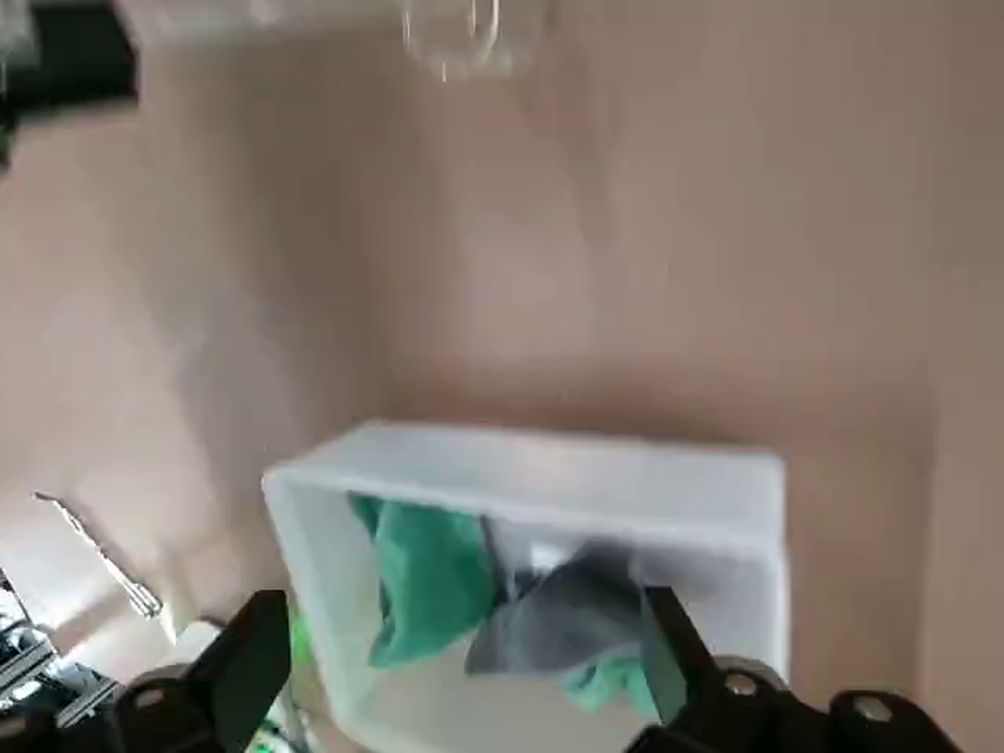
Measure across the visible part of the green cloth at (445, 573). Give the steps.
Physical size ≈ 8.3 cm
Opposite edges: (382, 580), (491, 568)
Size in the image = sqrt((491 - 382)^2 + (580 - 568)^2) = 110 px
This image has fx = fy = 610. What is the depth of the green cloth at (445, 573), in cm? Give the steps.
Distance from the camera = focal length * physical size / size in the image = 610 * 8.3 / 110 = 46.0 cm
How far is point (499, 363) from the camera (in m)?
0.40
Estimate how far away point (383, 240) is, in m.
0.40
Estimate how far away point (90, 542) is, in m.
0.84
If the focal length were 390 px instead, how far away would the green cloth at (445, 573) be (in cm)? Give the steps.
Distance from the camera = focal length * physical size / size in the image = 390 * 8.3 / 110 = 29.4 cm
